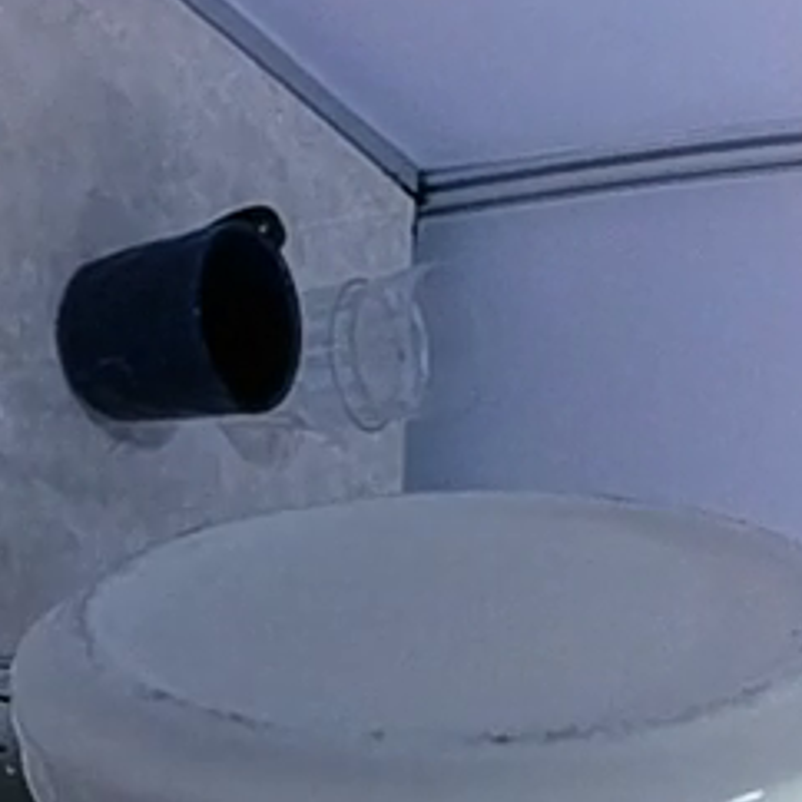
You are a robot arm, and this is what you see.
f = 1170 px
(1) Does the width of the navy mug at pixel (177, 329) exceed 0.1 metres? Answer in JSON.
Solution: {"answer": false}
(2) Please estimate the real-world length of the navy mug at pixel (177, 329), taking its longest visible dimension. (Unit: metres) Roughly is fine. Answer in JSON.
Solution: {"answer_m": 0.12}
